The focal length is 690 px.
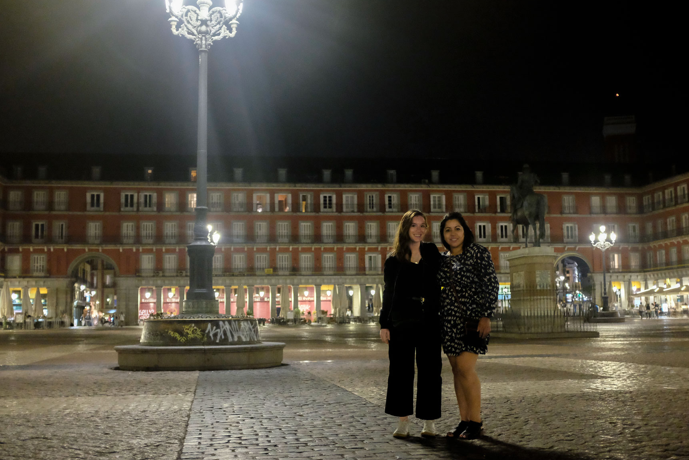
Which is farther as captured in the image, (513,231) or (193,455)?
(513,231)

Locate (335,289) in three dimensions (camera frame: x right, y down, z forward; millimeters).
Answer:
(-612, 4145, 48262)

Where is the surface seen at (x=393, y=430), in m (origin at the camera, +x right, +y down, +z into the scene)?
(0.35, 1.44, 4.94)

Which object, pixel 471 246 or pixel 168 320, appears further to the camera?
pixel 168 320

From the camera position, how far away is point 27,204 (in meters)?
51.9

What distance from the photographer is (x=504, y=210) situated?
57878 mm

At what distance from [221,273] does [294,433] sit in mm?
49839

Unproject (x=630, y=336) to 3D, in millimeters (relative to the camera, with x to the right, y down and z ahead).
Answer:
(7825, 2926, 18763)

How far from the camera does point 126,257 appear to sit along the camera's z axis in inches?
2084

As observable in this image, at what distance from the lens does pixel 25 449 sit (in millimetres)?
4406

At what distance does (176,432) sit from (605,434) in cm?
300

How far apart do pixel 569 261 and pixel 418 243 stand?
56.5 metres

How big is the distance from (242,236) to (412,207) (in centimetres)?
1406

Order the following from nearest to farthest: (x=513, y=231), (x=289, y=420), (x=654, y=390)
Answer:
1. (x=289, y=420)
2. (x=654, y=390)
3. (x=513, y=231)

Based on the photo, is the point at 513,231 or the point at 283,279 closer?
the point at 513,231

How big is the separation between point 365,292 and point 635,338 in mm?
38578

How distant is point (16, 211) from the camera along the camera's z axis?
51.6 metres

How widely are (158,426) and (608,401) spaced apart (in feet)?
12.7

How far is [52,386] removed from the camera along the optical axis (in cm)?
837

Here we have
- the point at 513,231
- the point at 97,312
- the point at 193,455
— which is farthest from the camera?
the point at 97,312

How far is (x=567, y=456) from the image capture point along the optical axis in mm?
3992

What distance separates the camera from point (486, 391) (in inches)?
280

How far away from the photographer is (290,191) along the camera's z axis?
55.9 m
